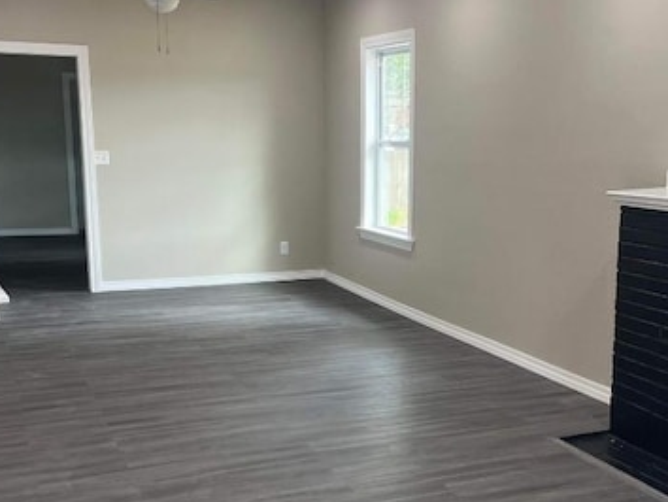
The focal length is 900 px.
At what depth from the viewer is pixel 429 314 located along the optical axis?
21.5 ft

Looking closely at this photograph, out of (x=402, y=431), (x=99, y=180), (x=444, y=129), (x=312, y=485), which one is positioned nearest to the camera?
(x=312, y=485)

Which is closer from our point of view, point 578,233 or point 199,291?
point 578,233

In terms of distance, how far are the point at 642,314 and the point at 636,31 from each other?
56.6 inches

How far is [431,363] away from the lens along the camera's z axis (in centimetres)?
546

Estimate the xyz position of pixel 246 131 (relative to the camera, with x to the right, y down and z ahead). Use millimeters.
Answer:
(-771, -1056, 8188)

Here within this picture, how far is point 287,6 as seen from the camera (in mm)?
8180

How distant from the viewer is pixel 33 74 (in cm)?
1175

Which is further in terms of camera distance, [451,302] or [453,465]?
[451,302]

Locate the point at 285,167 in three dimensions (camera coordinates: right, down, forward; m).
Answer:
(-0.43, -0.76, 8.35)

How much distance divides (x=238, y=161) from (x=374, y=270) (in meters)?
1.67

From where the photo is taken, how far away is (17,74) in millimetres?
11685

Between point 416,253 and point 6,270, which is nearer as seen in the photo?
point 416,253

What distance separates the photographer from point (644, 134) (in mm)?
4330

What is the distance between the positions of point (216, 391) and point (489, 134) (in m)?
2.33

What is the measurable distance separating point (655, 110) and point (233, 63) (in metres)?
4.60

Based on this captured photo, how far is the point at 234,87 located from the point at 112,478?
503 centimetres

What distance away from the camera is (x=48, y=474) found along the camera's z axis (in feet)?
12.1

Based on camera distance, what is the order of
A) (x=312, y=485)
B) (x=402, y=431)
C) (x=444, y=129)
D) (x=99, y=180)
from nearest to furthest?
(x=312, y=485), (x=402, y=431), (x=444, y=129), (x=99, y=180)

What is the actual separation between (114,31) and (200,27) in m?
0.73

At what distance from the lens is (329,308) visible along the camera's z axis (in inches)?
283

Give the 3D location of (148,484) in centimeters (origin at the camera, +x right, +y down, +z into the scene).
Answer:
(-74, 93, 359)

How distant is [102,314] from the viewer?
6.94 m
